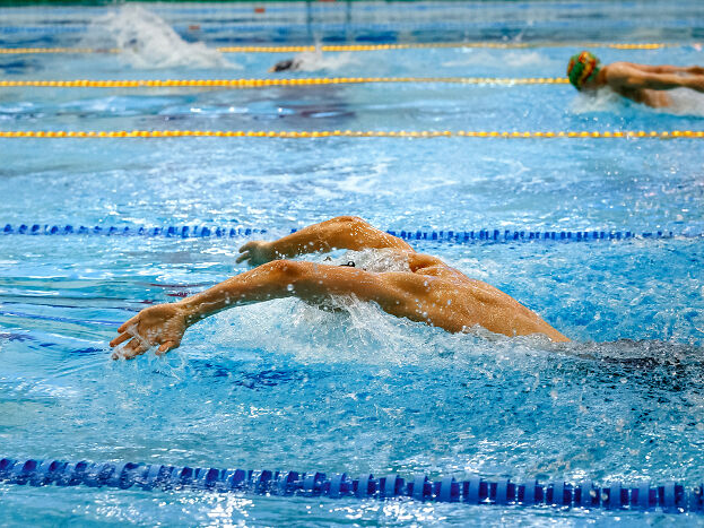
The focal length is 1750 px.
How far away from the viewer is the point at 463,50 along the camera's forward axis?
1839cm

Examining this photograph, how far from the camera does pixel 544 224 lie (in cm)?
850

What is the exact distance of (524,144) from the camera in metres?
11.4

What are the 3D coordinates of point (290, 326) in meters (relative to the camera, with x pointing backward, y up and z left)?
(-5.81, -0.21, 0.20)

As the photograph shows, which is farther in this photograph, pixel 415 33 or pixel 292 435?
pixel 415 33

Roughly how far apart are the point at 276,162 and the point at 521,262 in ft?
12.3

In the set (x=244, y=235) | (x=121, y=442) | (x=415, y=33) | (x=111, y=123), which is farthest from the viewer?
(x=415, y=33)

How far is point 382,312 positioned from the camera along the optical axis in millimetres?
5156

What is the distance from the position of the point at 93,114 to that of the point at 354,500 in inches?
379

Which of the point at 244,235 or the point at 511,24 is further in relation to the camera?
the point at 511,24

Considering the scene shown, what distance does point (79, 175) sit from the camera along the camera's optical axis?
1055 centimetres

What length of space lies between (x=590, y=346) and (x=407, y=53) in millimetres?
13162

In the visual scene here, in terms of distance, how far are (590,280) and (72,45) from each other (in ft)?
46.5

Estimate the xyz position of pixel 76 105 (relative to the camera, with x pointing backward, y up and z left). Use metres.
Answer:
(-14.34, 1.30, 2.26)

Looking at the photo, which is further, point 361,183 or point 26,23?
point 26,23

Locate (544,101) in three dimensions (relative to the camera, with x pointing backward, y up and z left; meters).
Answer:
(-13.55, 1.26, -1.49)

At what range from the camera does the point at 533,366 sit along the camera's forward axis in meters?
5.28

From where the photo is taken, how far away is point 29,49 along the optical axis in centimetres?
1981

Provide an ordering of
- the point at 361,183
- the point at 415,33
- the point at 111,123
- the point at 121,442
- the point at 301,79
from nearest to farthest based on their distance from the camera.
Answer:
1. the point at 121,442
2. the point at 361,183
3. the point at 111,123
4. the point at 301,79
5. the point at 415,33

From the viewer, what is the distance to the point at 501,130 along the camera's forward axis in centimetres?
1205

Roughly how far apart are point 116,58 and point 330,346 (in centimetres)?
1327

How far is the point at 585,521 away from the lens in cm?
423

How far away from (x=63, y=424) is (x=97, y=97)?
10.0m
